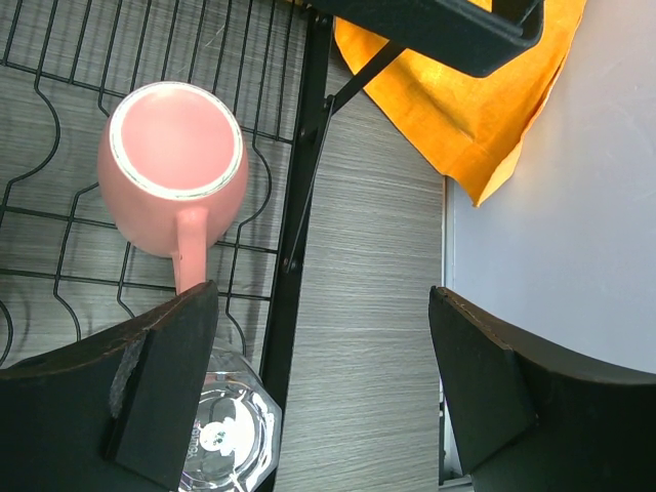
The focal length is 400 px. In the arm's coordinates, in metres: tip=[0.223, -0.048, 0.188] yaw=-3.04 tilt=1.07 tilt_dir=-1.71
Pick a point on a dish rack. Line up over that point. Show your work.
Dish rack: at (299, 204)
Where the gripper would land: (234, 298)
Error right in the image ~ 0.033 m
Error up in the image ~ 0.066 m
Image right, in the arm's axes = (cos(yaw), sin(yaw)) = (cos(-3.04), sin(-3.04)) = (-0.995, -0.101)
Image up, in the arm's axes = (-sin(yaw), cos(yaw)) = (0.101, -0.995)
Move = error right * image right + error up * image up = 0.033 * (-0.995, -0.101) + 0.066 * (0.101, -0.995) = (-0.026, -0.069) m
Goal = tip + move = (0.223, -0.048) + (-0.026, -0.069) = (0.197, -0.117) m
Distance to move = sqrt((-0.026)**2 + (-0.069)**2) = 0.074 m
Lined up before moving (within 0.02 m)? 0.074 >= 0.02, so no
